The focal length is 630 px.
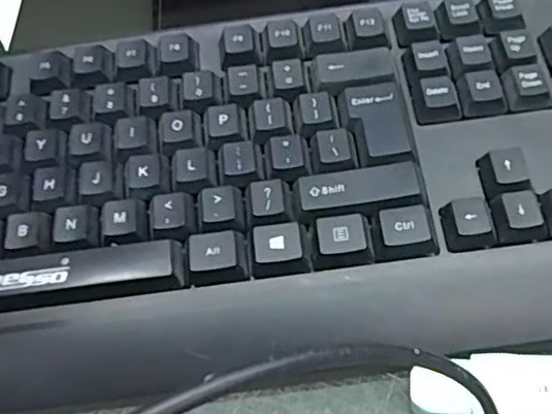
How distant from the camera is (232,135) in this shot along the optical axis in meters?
0.256

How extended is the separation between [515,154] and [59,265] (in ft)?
0.586

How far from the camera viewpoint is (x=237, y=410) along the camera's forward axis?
233mm

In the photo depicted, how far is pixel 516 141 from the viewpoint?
251mm

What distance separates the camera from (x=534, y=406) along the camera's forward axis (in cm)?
20.6

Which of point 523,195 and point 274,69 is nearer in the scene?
point 523,195

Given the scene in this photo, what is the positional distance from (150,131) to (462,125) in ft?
0.420

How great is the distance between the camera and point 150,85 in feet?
0.888

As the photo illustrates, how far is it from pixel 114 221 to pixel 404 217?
4.36 inches

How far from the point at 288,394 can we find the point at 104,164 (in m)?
0.116

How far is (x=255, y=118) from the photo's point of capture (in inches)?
10.17

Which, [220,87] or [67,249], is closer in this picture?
[67,249]

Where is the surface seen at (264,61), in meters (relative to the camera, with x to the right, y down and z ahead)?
(-0.004, -0.063, 0.274)

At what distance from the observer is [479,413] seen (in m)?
0.209

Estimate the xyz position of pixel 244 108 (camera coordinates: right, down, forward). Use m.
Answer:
(-0.013, -0.041, 0.262)

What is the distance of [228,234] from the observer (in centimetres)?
23.7

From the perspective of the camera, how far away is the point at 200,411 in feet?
0.766

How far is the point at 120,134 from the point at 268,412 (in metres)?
0.125

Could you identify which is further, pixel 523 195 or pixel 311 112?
pixel 311 112

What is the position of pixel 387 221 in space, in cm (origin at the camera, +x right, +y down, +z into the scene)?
(4.2, 0.5, 23.2)

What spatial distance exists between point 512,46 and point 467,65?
22mm
